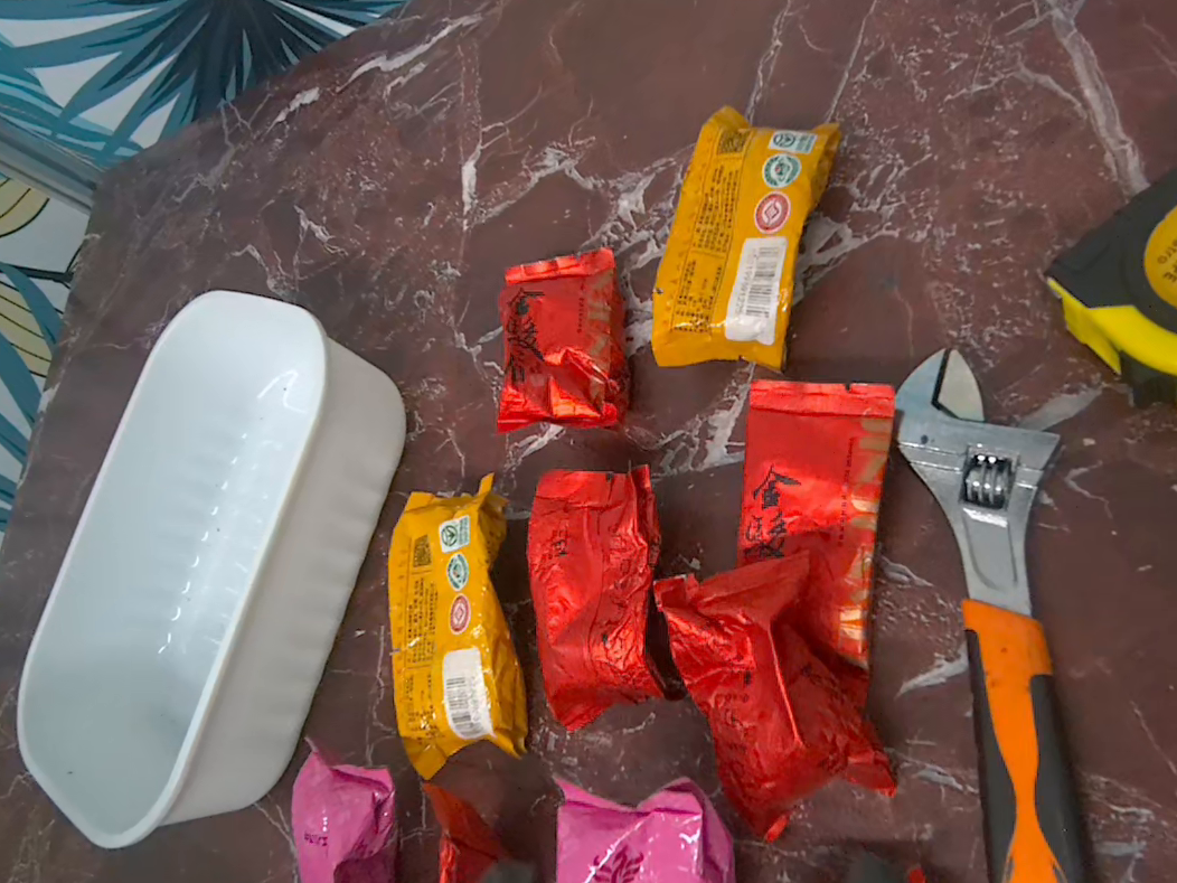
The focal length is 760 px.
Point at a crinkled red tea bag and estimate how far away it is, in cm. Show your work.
Location: (565, 373)
Edge pixels: (505, 343), (621, 336)
Span in pixels = sqrt((621 - 505)^2 + (343 - 336)^2) = 116 px
True span: about 5.0 cm
Depth = focal length * true span / span in pixels = 760 * 5.0 / 116 = 32.8 cm
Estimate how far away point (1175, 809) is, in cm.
21.6
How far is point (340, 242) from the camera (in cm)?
48.0
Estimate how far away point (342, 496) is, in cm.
36.4
